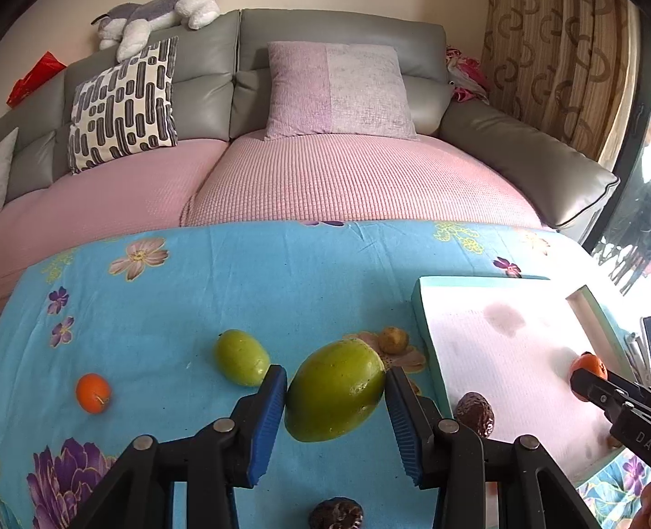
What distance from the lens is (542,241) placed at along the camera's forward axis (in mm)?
400

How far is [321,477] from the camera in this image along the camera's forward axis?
0.152 metres

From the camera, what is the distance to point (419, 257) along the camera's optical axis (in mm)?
332

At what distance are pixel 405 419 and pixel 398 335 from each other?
0.152m

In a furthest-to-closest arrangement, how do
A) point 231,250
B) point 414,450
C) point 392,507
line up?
point 231,250, point 392,507, point 414,450

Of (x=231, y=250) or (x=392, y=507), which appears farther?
(x=231, y=250)

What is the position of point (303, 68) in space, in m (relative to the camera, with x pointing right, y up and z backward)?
(-0.064, 0.549, -0.639)

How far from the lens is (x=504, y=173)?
619 mm

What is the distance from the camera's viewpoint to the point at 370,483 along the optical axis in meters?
0.149

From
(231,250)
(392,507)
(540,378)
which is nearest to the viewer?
(392,507)

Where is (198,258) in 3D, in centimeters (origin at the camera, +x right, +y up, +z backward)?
(-15.2, 1.0, -31.1)

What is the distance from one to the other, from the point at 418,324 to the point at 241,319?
0.168 metres

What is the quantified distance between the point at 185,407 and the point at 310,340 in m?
0.124

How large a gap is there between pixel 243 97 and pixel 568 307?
3.219 ft

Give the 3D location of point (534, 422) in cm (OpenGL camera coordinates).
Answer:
(19.2, -13.7, -17.1)

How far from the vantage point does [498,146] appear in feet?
2.126

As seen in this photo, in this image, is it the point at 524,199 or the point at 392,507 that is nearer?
the point at 392,507

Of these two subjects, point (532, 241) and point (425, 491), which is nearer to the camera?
point (425, 491)

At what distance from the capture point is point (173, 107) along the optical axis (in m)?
0.696

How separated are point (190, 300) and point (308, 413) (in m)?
0.210

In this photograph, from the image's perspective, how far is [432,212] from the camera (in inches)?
17.34

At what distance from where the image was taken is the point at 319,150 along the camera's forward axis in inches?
22.74

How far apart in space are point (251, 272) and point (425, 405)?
0.806ft
